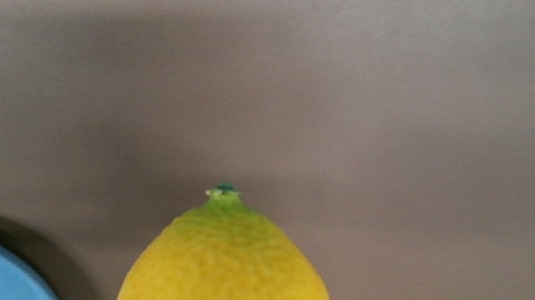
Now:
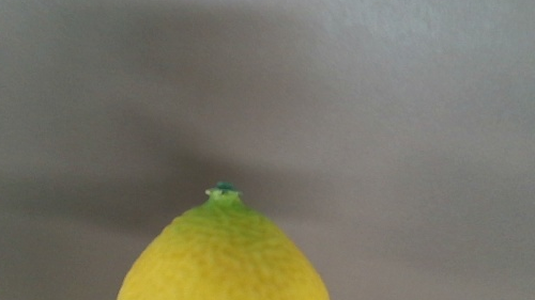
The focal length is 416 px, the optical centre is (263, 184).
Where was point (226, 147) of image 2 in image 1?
[381, 172]
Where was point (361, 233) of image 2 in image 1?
[512, 234]
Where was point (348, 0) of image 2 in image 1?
[499, 17]
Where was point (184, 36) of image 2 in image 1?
[340, 72]
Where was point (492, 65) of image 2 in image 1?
out of view
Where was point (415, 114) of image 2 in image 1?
out of view
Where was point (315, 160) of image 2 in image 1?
[468, 172]
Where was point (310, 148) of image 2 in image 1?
[464, 161]
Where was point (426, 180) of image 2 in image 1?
out of view
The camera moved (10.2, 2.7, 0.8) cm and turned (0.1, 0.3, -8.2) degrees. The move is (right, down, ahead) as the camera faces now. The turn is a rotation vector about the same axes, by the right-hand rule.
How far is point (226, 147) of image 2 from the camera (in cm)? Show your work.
In image 1: (381, 172)
Lens distortion: small
With the camera's turn undone = (381, 172) rotated by (-0.1, -0.3, 8.2) degrees = (379, 190)
Disparity in x = 379 - 226 = 153 px
Pixels from centre = 379 - 263 = 116 px
Depth = (focal length × move right - pixels from centre × move ahead) / disparity = (416 × 10.2 - 116 × 0.8) / 153 = (4243.2 - 92.8) / 153 = 4150.4 / 153 = 27.1 cm
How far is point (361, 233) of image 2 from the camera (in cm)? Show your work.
In image 1: (512, 234)
Lens distortion: small
With the camera's turn undone = (512, 234) rotated by (-0.1, -0.3, 8.2) degrees = (499, 269)
Disparity in x = 499 - 361 = 138 px
Pixels from centre = 499 - 263 = 236 px
Depth = (focal length × move right - pixels from centre × move ahead) / disparity = (416 × 10.2 - 236 × 0.8) / 138 = (4243.2 - 188.8) / 138 = 4054.4 / 138 = 29.4 cm
